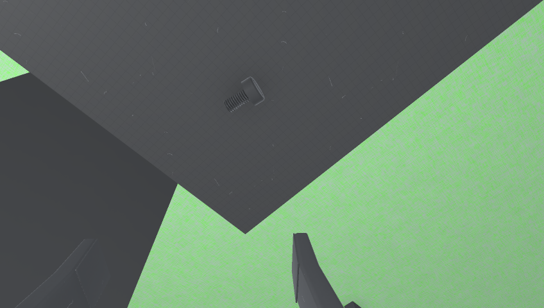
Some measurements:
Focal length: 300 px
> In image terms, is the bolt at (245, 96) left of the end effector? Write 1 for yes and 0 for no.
0
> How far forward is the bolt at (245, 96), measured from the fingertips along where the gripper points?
229 mm.
